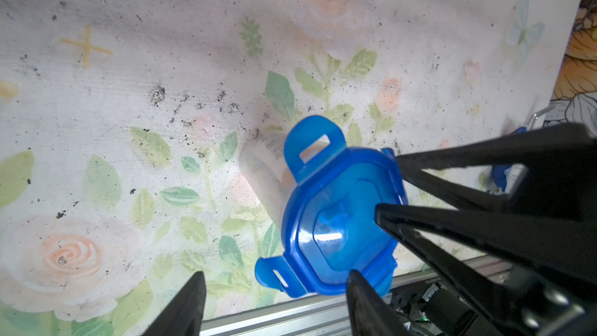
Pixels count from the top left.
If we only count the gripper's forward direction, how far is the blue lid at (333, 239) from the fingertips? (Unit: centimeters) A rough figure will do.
4 cm.

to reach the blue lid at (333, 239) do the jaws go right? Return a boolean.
True

